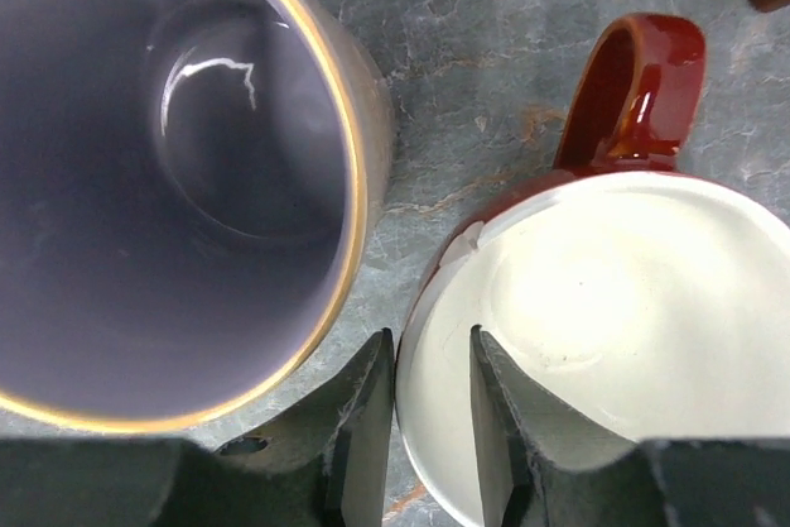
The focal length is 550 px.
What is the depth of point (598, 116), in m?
0.14
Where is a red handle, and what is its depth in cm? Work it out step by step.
Location: (631, 114)
Edge pixels: (615, 170), (660, 16)
Span in pixels = √((660 - 615)² + (170 - 16)²) = 160 px
Physical span ≈ 3.5 cm
Distance = focal length · physical span / span in pixels = 550 · 3.5 / 160 = 12.0 cm
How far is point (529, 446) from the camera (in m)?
0.07
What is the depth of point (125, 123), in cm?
16.5
